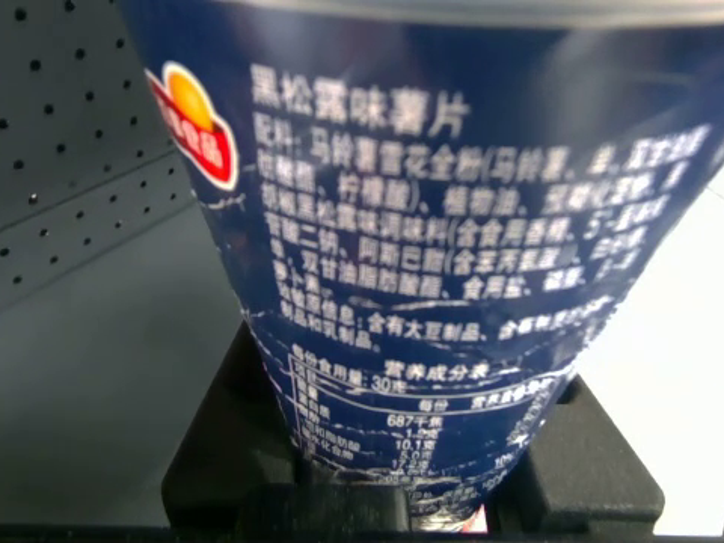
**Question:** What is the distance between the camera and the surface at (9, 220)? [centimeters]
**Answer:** 26.8cm from the camera.

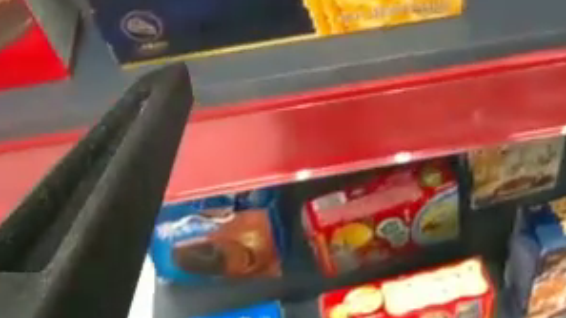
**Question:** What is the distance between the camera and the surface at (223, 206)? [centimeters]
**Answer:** 59.5cm from the camera.

